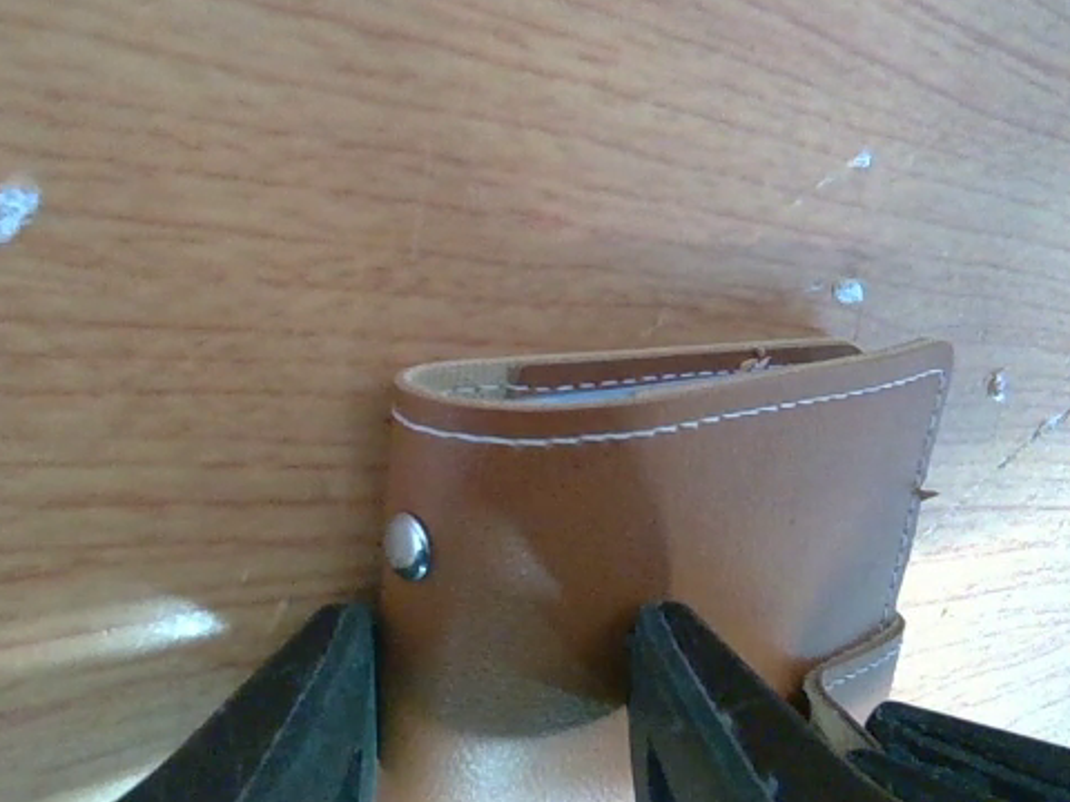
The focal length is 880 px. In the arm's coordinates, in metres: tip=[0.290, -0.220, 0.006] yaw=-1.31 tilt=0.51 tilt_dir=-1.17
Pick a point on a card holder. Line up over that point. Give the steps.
Card holder: at (718, 471)
Going straight down, the gripper lands at: (498, 657)
Gap right in the image ≈ 0.023 m
Gap up in the image ≈ 0.020 m
Image right, in the arm's axes = (cos(yaw), sin(yaw)) = (cos(-1.31), sin(-1.31)) = (0.258, -0.966)
Image up, in the arm's axes = (-sin(yaw), cos(yaw)) = (0.966, 0.258)
Move = gap right × image right + gap up × image up = 0.023 × (0.258, -0.966) + 0.020 × (0.966, 0.258) = (0.025, -0.017) m
Target = tip + move = (0.290, -0.220) + (0.025, -0.017) = (0.315, -0.237) m
Length of the move = √(0.025² + (-0.017)²) = 0.030 m
Lined up before the move (within 0.02 m)? 0.030 ≥ 0.02, so no
